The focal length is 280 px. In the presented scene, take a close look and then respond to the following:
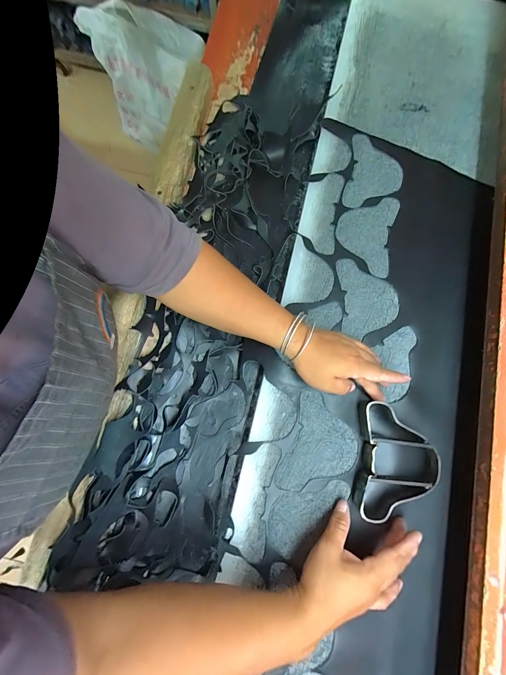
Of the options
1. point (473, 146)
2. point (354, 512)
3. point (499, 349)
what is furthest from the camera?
point (473, 146)

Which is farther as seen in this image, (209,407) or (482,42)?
(482,42)

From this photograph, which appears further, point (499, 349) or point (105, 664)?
point (499, 349)

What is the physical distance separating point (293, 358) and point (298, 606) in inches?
10.20

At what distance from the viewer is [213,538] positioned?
0.398m

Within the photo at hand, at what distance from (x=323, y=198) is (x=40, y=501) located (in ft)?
1.638

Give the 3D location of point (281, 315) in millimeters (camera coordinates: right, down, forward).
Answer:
(38, -28, 355)

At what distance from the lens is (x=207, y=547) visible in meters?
0.395

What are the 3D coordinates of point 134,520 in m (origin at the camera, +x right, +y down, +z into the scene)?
(-0.156, 0.243, 0.379)

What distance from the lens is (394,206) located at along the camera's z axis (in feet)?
1.456

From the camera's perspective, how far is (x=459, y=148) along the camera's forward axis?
0.463 meters

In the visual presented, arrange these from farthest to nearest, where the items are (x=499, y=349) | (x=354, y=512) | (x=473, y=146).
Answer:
(x=473, y=146) → (x=354, y=512) → (x=499, y=349)

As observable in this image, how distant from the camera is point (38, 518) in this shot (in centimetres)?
23.1

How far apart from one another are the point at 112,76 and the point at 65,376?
1.430 m

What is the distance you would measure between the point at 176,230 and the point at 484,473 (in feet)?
1.483

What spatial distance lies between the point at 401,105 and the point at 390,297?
335 mm

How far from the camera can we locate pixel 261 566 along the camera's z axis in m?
0.358

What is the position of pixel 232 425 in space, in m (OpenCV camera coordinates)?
(-0.030, 0.130, 0.419)

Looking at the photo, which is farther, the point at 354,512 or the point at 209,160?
the point at 209,160

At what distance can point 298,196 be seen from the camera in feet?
1.587

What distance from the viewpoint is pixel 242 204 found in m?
0.462

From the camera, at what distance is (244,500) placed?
0.372 meters

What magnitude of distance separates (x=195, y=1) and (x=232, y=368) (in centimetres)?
146.7
